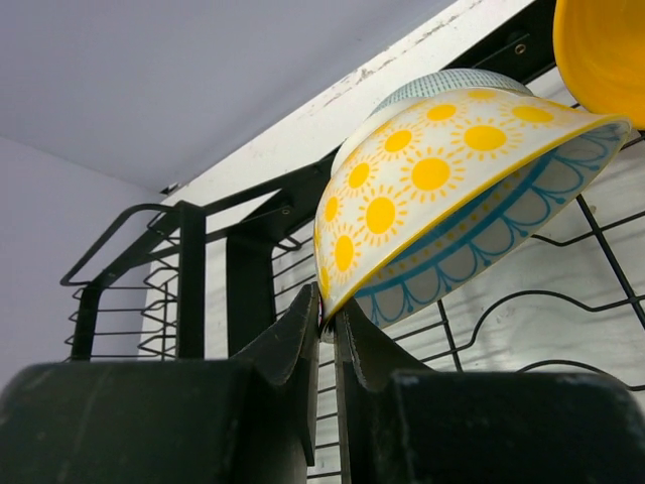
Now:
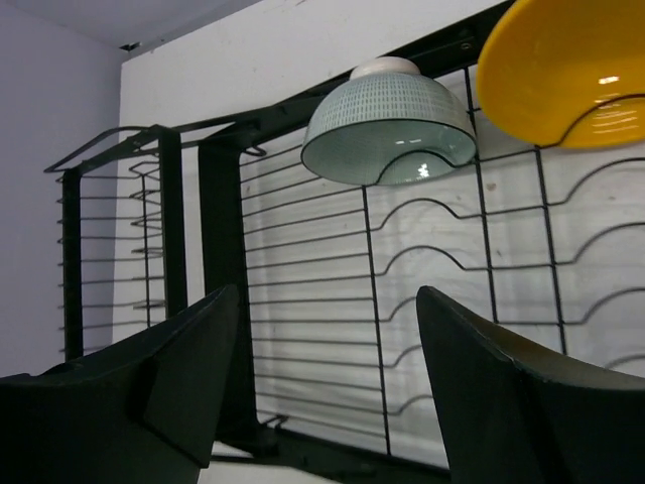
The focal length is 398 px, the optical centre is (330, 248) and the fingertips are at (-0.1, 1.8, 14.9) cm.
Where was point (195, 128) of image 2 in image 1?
[224, 208]
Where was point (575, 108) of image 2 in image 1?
out of view
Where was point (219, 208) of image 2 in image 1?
[248, 310]
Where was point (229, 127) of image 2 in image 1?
[260, 207]
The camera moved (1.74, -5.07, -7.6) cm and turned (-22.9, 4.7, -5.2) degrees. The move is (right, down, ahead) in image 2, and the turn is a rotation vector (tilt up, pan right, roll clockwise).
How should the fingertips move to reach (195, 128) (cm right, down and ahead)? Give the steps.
Match in image 1: (224, 208)
Lens distortion: small
Corrected for the turn = (224, 208) rotated by (22.9, -4.7, 5.2) degrees = (183, 13)
Parallax in y = 13 - 128 = -115 px
Pixels from centre = 13 - 248 = -235 px
Depth = (focal length · move down - pixels from centre · move ahead) / parallax = (398 · (-5.07) - (-235) · (-7.6)) / (-115) = (-2017.86 - 1786) / (-115) = -3803.86 / (-115) = 33.1 cm
Right of the camera ≈ -11.4 cm
Down from the camera ≈ -10.0 cm
From the fingertips = (right, down, depth) - fingertips = (-11.4, -10.0, 33.1) - (-0.1, 1.8, 14.9) = (-11.3, -11.8, 18.2) cm
Between the fingers? no
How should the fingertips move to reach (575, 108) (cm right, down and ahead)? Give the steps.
Match in image 1: out of view, so can't triangulate
Depth ≈ 22.5 cm
Right of the camera ≈ 14.1 cm
Down from the camera ≈ -8.0 cm
From the fingertips = (right, down, depth) - fingertips = (14.1, -8.0, 22.5) - (-0.1, 1.8, 14.9) = (14.2, -9.8, 7.6) cm
Between the fingers? no
